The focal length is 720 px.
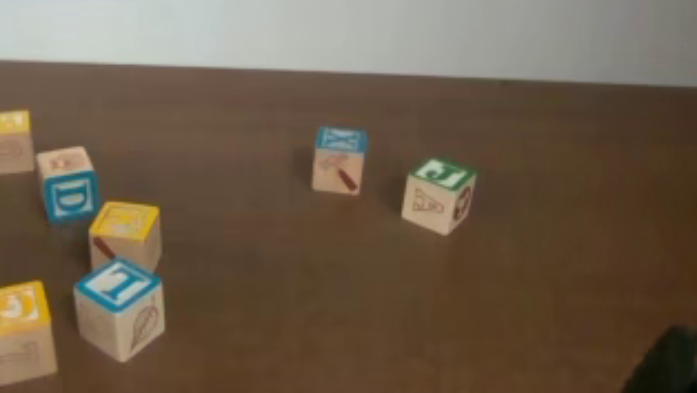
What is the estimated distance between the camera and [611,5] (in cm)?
63.0

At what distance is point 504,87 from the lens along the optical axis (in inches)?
25.10

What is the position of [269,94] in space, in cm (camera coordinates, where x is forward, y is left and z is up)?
(59.0, 6.6, 8.4)

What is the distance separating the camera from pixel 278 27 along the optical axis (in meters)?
0.613

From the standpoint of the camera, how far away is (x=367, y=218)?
0.449 meters

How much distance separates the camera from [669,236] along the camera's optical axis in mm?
469

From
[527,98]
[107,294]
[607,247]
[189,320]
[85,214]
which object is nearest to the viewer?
[107,294]

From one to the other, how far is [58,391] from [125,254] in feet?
0.260

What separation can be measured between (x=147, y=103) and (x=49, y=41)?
12.9 centimetres

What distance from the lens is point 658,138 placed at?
1.902 feet

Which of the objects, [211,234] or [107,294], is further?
[211,234]

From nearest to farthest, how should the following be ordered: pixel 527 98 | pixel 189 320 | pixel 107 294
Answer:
pixel 107 294 → pixel 189 320 → pixel 527 98

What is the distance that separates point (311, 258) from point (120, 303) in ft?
0.410

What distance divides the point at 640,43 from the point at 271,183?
363 mm

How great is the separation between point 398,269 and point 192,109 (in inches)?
9.10

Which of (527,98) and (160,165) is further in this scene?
(527,98)

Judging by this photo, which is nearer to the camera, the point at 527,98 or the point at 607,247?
the point at 607,247

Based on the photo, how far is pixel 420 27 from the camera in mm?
626

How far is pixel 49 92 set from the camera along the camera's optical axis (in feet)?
1.814

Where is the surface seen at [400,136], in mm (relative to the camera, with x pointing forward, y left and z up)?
(545, -36, 45)

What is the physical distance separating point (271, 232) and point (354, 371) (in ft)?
0.370

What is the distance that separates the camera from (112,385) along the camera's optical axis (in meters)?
0.316

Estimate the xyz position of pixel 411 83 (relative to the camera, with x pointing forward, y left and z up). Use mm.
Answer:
(631, -51, 97)
